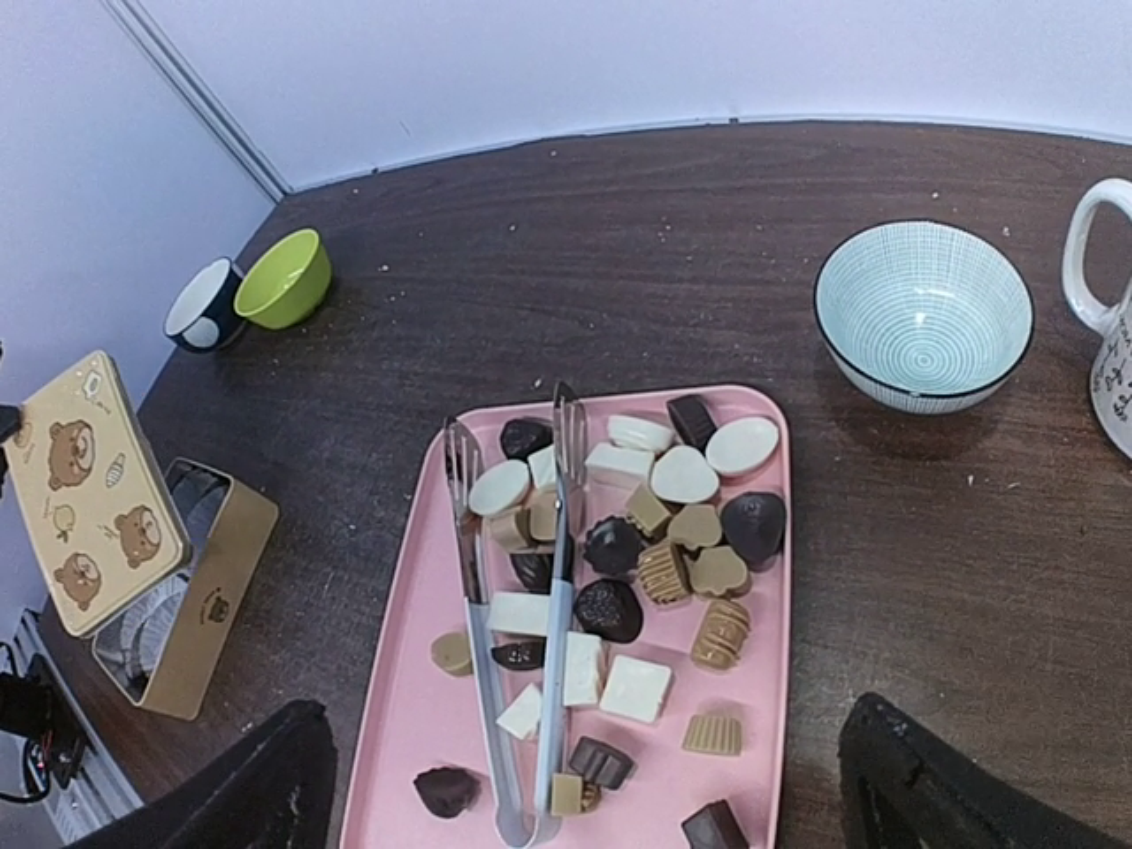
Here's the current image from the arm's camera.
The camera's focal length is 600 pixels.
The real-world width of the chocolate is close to 0.03 m.
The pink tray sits 0.30 m from the camera.
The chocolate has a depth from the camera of 0.27 m.
